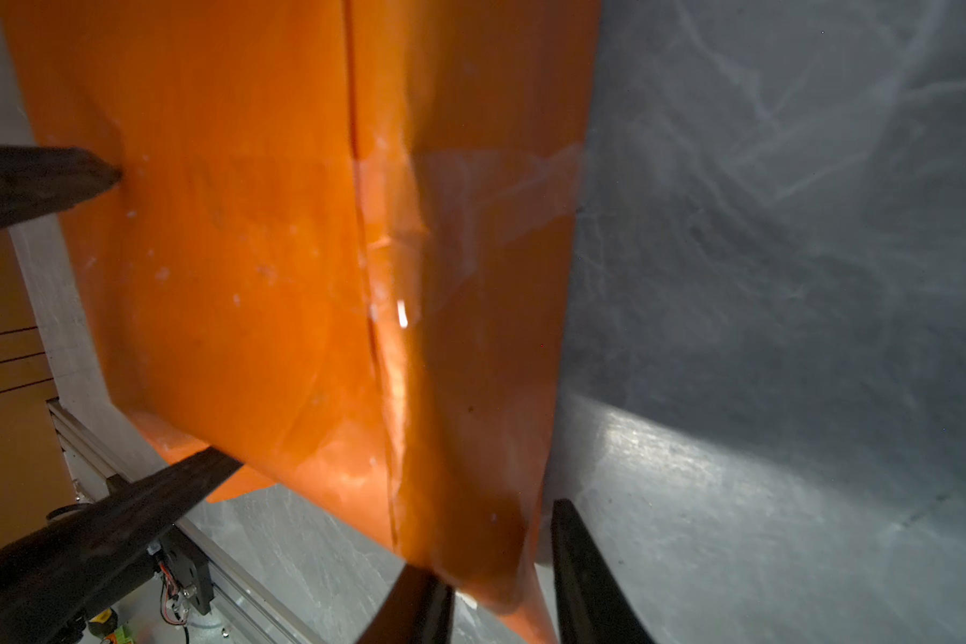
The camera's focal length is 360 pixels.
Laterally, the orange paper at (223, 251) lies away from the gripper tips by 6.0cm left.
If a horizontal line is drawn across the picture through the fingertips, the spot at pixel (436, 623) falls below it.
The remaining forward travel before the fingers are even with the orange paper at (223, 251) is 1.1cm.
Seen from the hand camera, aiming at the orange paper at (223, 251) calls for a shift up.
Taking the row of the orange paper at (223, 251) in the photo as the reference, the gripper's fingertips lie below it.
